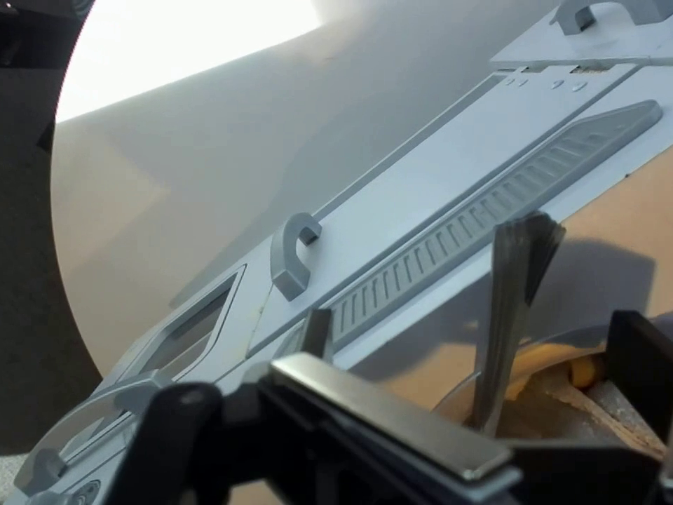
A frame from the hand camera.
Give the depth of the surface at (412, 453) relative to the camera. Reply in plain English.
The range from the camera to the surface at (412, 453) is 78 millimetres.
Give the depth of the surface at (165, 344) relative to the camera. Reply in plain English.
The range from the camera to the surface at (165, 344) is 524 millimetres.
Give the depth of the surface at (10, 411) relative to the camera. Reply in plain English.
The range from the camera to the surface at (10, 411) is 1670 millimetres.
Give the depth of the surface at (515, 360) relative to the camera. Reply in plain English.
The range from the camera to the surface at (515, 360) is 172 millimetres.
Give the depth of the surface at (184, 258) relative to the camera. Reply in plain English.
The range from the camera to the surface at (184, 258) is 649 millimetres.
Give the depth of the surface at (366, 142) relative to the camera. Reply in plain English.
The range from the camera to the surface at (366, 142) is 591 millimetres.
